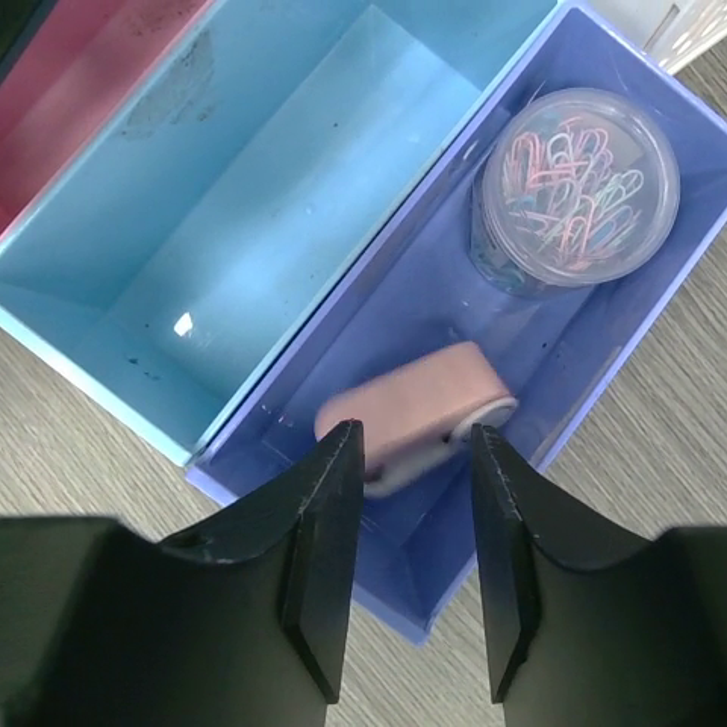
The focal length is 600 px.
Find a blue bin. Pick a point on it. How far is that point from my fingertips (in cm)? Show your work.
Where the fingertips would meet: pixel (415, 434), depth ≈ 14.9 cm
Blue bin: pixel (412, 299), depth ≈ 23.0 cm
Forward = object depth - fingertip depth = 23.0 - 14.9 = 8.1 cm
Right of the fingertips ≈ -0.2 cm
Down from the fingertips ≈ -4.3 cm
Total distance = √(forward² + right² + down²) = √(8.1² + (-0.2)² + (-4.3)²) = 9.2 cm
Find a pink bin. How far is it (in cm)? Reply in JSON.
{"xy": [93, 49], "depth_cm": 22.7}
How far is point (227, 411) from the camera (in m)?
0.155
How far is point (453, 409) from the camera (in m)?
0.162
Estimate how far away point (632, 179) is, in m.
0.161
